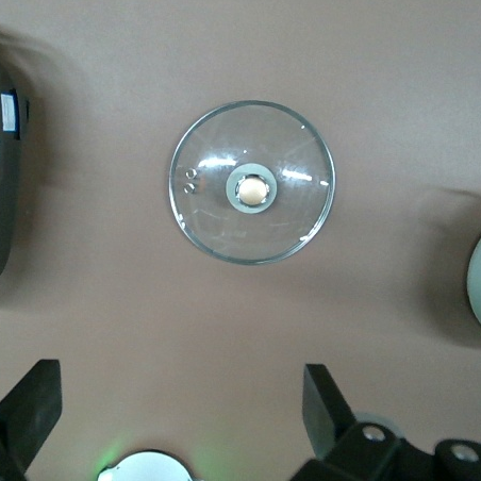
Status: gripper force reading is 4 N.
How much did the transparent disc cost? Can't tell from the photo.
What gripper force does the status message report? 4 N
Robot, how far forward along the approach axis is the point located at (250, 181) from your fingertips, in cm? Digits only. 39.7
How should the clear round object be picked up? Grip it gently by the raised knob in its center, since it may be made of glass.
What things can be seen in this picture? A clear round lid with a central knob, black gripper fingers, a dark object at the left edge, a pale rounded object at the right edge and a white rounded object at the bottom, all on a beige surface.
